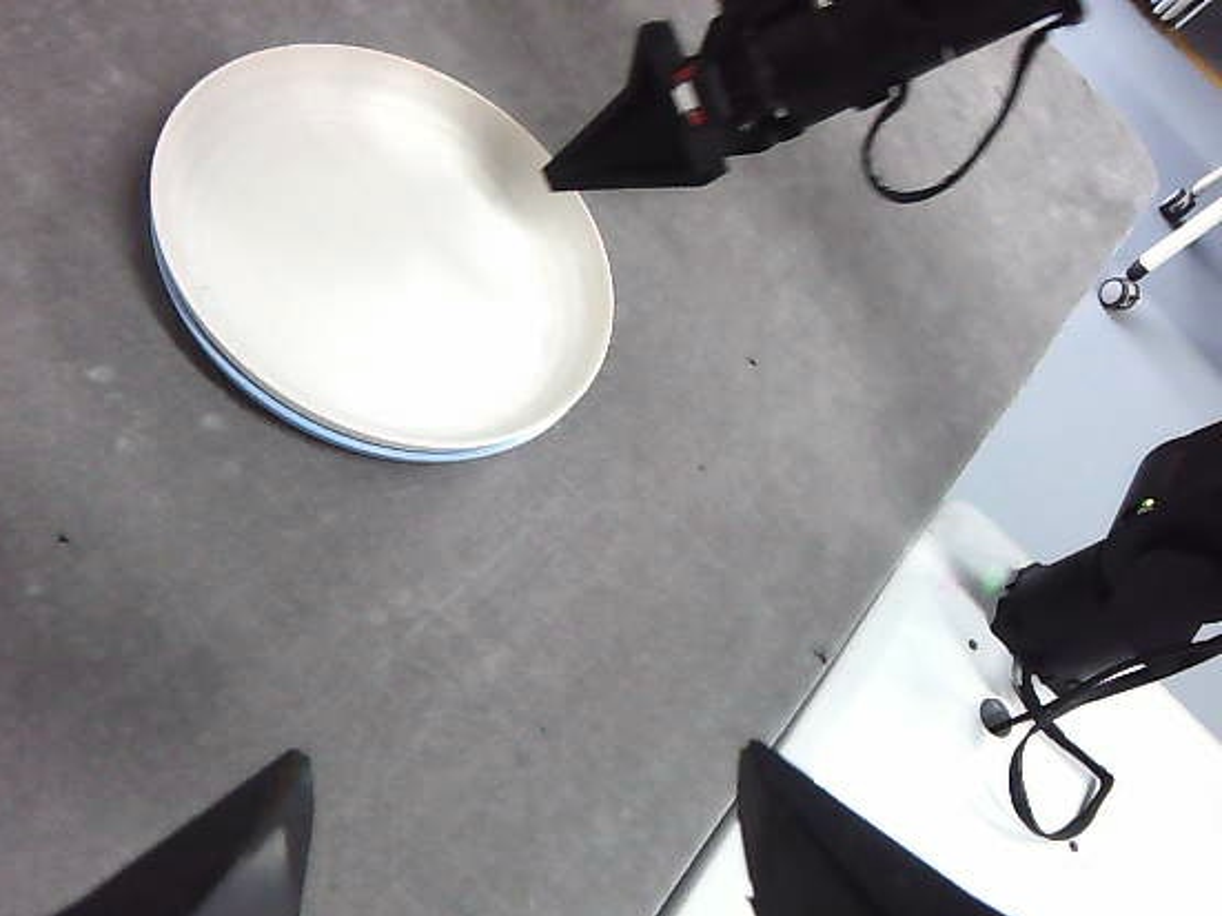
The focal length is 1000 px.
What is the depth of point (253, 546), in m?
0.384
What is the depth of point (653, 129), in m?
0.445
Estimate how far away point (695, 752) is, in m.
0.427
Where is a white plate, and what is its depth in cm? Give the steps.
Location: (380, 245)
Opposite edges: (174, 112), (579, 396)
Size in pixels = √((579 - 174)² + (396 - 112)²) = 495 px
Actual size ≈ 20.5 cm
Distance from the camera = focal length × actual size / size in pixels = 1000 × 20.5 / 495 = 41.4 cm
